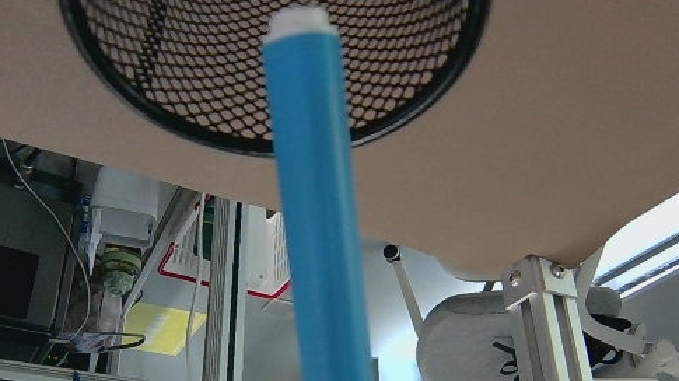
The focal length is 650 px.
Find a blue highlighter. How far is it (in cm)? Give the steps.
Position in the image: (325, 335)
Edge pixels: (296, 322), (365, 315)
Size in pixels = sqrt((365 - 296)**2 + (322 - 315)**2) = 69 px
True size ~ 1.2 cm
Distance = focal length * true size / size in pixels = 650 * 1.2 / 69 = 11.3 cm
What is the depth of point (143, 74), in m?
0.17
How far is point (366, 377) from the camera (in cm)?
11.6
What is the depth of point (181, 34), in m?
0.18
